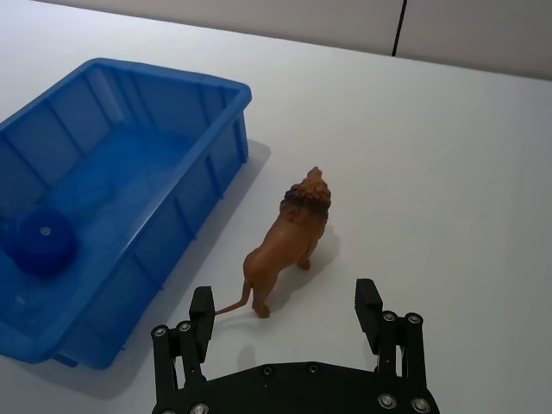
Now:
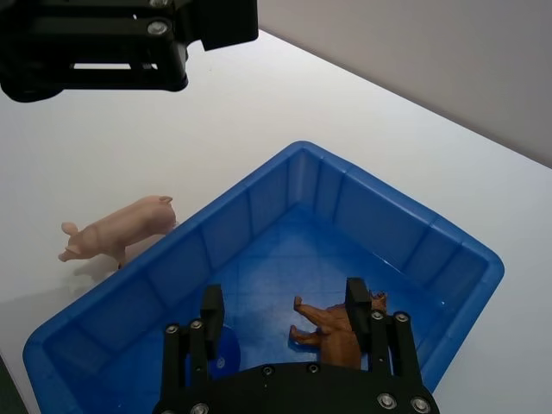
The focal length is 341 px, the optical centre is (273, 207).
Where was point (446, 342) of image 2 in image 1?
[205, 143]
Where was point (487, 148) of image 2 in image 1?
[282, 46]
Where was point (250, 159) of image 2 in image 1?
hidden
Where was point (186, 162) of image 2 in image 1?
hidden
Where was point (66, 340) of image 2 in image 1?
out of view
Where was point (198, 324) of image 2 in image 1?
on the gripper
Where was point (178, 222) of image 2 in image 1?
hidden
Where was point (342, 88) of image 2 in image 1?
[159, 35]
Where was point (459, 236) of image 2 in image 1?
[219, 82]
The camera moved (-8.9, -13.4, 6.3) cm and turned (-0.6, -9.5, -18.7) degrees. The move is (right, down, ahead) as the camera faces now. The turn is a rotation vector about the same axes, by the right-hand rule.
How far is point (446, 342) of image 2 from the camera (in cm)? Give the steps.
Match in image 1: (205, 143)
Lens distortion: small
Without the rotation = (205, 143) rotated by (0.6, 9.5, 18.7) degrees = (286, 131)
Parallax in y = 131 - 342 = -211 px
Pixels from centre = 131 - 207 = -76 px
Depth = (focal length * move down - pixels from centre * move ahead) / parallax = (341 * (-13.4) - (-76) * 6.3) / (-211) = (-4569.4 - (-478.8)) / (-211) = -4090.6 / (-211) = 19.4 cm
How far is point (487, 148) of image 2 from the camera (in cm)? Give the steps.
Match in image 1: (282, 46)
Lens distortion: small
Without the rotation = (282, 46) rotated by (0.6, 9.5, 18.7) degrees = (393, 58)
Parallax in x = 393 - 487 = -94 px
Pixels from centre = 393 - 273 = 120 px
Depth = (focal length * move right - pixels from centre * move ahead) / parallax = (341 * (-8.9) - 120 * 6.3) / (-94) = (-3034.9 - 756) / (-94) = -3790.9 / (-94) = 40.3 cm
